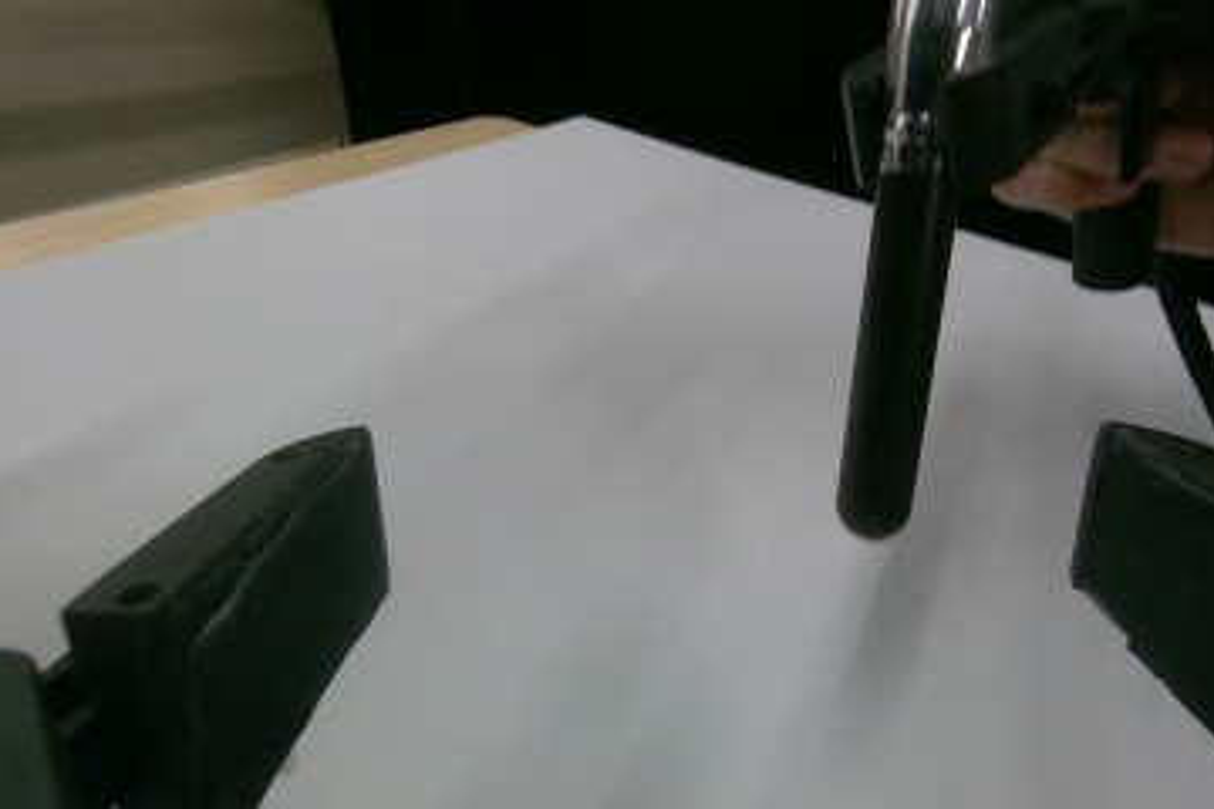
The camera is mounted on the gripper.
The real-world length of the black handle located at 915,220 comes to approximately 76 mm.
